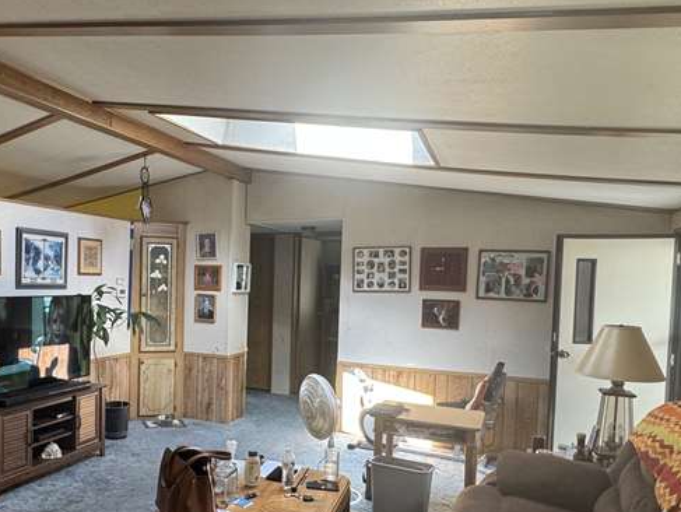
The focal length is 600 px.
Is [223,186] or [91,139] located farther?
[223,186]

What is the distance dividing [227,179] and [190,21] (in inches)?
168

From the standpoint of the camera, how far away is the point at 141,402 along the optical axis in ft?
20.4

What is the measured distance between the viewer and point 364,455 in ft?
17.9

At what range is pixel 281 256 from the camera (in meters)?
8.21

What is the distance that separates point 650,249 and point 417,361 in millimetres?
2110

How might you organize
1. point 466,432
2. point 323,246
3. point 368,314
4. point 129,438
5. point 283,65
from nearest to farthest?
point 283,65, point 466,432, point 129,438, point 368,314, point 323,246

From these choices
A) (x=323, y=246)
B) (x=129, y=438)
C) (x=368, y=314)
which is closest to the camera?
(x=129, y=438)

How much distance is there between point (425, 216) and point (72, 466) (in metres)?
4.01

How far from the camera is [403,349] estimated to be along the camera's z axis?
6.29 m

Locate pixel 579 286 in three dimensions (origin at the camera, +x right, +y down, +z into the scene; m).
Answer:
(1.96, 0.30, 5.91)

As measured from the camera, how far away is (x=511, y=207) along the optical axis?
610 cm

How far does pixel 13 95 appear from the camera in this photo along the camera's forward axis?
3267 mm

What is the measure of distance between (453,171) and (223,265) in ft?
8.86

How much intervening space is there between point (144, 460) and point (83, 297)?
1503 millimetres

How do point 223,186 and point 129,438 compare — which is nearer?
point 129,438

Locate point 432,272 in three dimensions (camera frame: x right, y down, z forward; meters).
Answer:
(0.80, 0.18, 6.22)

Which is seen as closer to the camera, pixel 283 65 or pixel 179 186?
pixel 283 65

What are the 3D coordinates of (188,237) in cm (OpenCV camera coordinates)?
(-172, -21, 656)

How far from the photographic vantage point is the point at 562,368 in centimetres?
592

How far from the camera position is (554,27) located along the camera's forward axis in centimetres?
192

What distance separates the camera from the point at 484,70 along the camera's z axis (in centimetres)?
239

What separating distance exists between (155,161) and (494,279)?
3.41 metres
